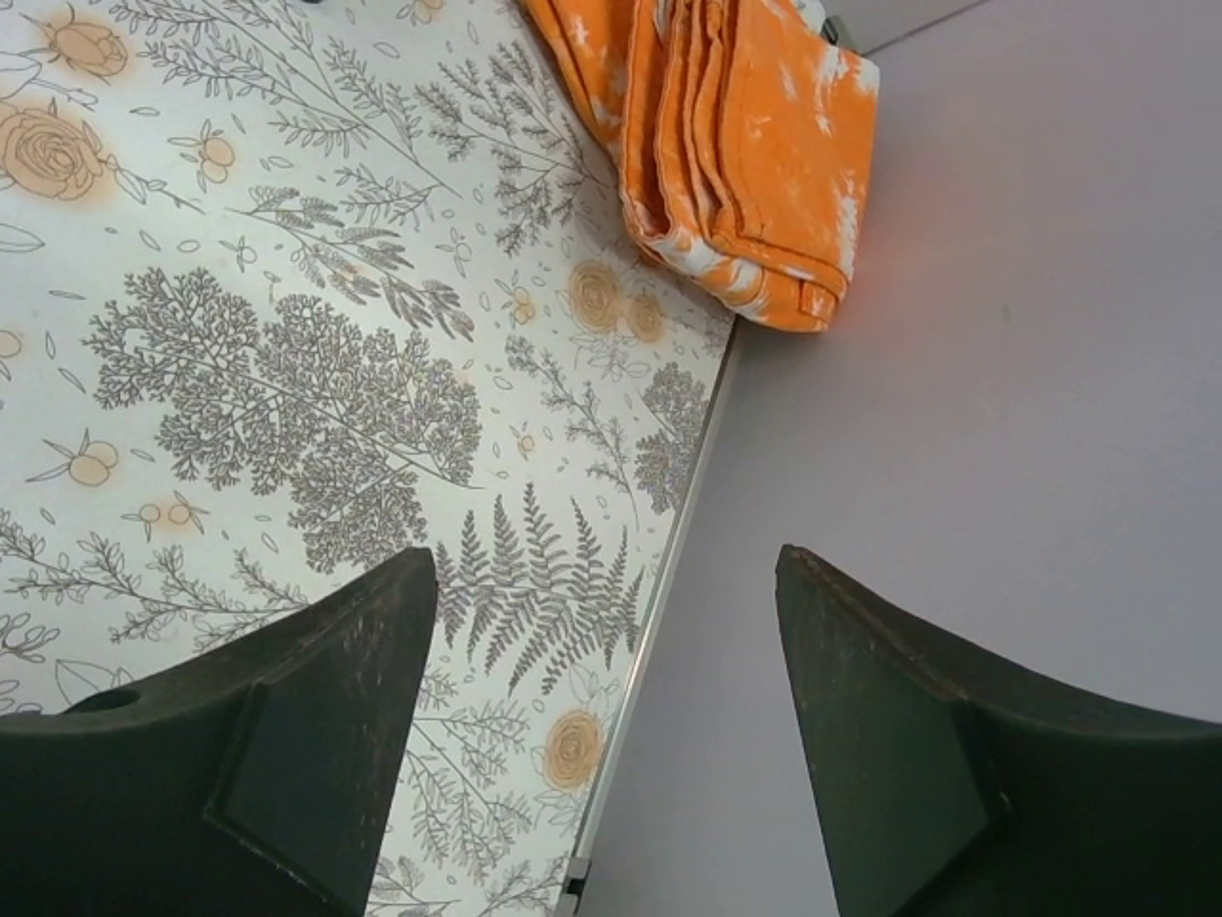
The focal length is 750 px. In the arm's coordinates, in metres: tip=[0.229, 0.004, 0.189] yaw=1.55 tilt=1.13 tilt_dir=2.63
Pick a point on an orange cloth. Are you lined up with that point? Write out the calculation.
Orange cloth: pixel (732, 119)
Going straight down, the gripper lands at: (260, 535)
Offset right in the image: about 0.204 m
Offset up in the image: about 0.210 m
Image right, in the arm's axes = (cos(yaw), sin(yaw)) = (cos(1.55), sin(1.55)) = (0.021, 1.000)
Image up, in the arm's axes = (-sin(yaw), cos(yaw)) = (-1.000, 0.021)
Move = offset right * image right + offset up * image up = 0.204 * (0.021, 1.000) + 0.210 * (-1.000, 0.021) = (-0.206, 0.208) m
Target = tip + move = (0.229, 0.004) + (-0.206, 0.208) = (0.023, 0.212) m
Length of the move = sqrt((-0.206)^2 + 0.208^2) = 0.293 m
Lined up (within 0.02 m)? 0.293 >= 0.02, so no
